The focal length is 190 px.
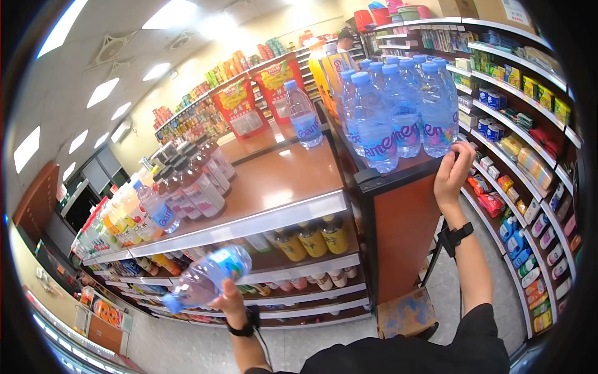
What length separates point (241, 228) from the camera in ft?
1.37

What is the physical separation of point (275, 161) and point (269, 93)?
0.971 ft

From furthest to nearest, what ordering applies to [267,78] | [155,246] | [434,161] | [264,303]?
[264,303] > [267,78] > [155,246] > [434,161]

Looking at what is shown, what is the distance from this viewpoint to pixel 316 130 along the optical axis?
508mm

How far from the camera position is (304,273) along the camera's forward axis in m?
0.57

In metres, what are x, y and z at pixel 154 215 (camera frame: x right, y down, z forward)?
(-0.420, 0.071, 0.450)

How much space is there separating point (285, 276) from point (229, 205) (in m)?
0.47

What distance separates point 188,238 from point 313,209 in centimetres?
35.9

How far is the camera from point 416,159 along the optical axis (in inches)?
13.53

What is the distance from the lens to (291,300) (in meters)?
0.95

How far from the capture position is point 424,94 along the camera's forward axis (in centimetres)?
25.7

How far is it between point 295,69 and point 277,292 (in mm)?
987

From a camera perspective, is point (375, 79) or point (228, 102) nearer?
point (375, 79)

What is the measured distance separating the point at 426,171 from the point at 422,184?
27 mm

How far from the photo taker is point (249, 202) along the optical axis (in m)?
0.88

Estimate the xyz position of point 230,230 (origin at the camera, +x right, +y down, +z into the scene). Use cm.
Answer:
(-15.6, 9.2, 42.6)

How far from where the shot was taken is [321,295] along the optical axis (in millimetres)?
945

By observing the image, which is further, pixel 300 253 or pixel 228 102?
pixel 228 102

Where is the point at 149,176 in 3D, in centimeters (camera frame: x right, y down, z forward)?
(-53.3, -5.3, 54.1)

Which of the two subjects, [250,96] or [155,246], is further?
[250,96]

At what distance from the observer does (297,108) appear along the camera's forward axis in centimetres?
46.9

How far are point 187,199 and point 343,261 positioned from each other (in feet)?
1.59

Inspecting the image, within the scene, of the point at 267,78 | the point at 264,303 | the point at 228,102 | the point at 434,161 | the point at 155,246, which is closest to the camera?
the point at 434,161
